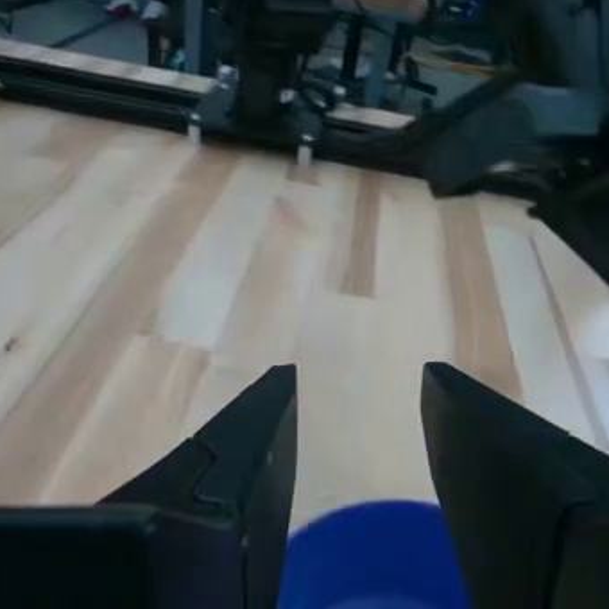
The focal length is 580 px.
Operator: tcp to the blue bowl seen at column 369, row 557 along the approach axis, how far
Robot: ~0.075 metres
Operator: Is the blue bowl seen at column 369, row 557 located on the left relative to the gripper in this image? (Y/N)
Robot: N
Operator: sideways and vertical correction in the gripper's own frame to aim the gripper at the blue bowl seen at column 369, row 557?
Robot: right by 0.011 metres, down by 0.114 metres
